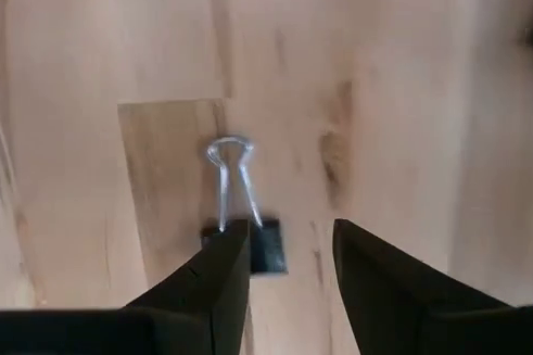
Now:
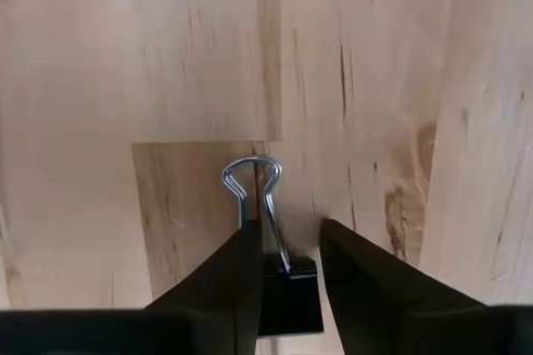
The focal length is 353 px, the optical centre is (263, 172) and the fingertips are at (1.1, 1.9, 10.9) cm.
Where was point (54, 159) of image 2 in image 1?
[54, 120]
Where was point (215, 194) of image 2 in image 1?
[185, 144]
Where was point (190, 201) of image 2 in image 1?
[165, 149]
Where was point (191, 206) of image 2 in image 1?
[166, 154]
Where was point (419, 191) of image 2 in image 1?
[345, 134]
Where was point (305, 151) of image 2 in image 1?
[255, 105]
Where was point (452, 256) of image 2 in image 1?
[375, 184]
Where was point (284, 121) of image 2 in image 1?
[237, 83]
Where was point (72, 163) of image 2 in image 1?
[68, 123]
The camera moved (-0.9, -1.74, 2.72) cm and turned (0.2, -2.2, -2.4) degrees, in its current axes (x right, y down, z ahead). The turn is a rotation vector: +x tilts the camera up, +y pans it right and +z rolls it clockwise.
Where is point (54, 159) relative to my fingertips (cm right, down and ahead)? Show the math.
In image 1: (54, 120)
Lens distortion: small
Corrected for the turn = (54, 120) rotated by (-0.2, 2.2, 2.4) degrees = (74, 114)
Shift in y = 114 - 159 = -45 px
Pixels from centre = 114 - 172 = -58 px
Depth = (focal length * move down - pixels from centre * move ahead) / shift = (353 * (-1.74) - (-58) * 2.72) / (-45) = (-614.22 - (-157.76)) / (-45) = -456.46 / (-45) = 10.1 cm
Right of the camera = (x - centre x) * depth / focal length = (54 - 263) * 10.1 / 353 = -6.0 cm
Down from the camera = (y - centre y) * depth / focal length = (159 - 172) * 10.1 / 353 = -0.4 cm
Offset = (right, down, depth) - fingertips = (-6.0, -0.4, 10.1) - (1.1, 1.9, 10.9) = (-7.1, -2.3, -0.8) cm
Between the fingers? no
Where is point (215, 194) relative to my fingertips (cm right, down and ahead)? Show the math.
In image 1: (185, 144)
Lens distortion: small
Corrected for the turn = (185, 144) rotated by (-0.2, 2.2, 2.4) degrees = (200, 143)
Shift in y = 143 - 194 = -51 px
Pixels from centre = 143 - 172 = -29 px
Depth = (focal length * move down - pixels from centre * move ahead) / shift = (353 * (-1.74) - (-29) * 2.72) / (-51) = (-614.22 - (-78.88)) / (-51) = -535.34 / (-51) = 10.5 cm
Right of the camera = (x - centre x) * depth / focal length = (215 - 263) * 10.5 / 353 = -1.4 cm
Down from the camera = (y - centre y) * depth / focal length = (194 - 172) * 10.5 / 353 = 0.7 cm
Offset = (right, down, depth) - fingertips = (-1.4, 0.7, 10.5) - (1.1, 1.9, 10.9) = (-2.5, -1.2, -0.4) cm
Between the fingers? maybe
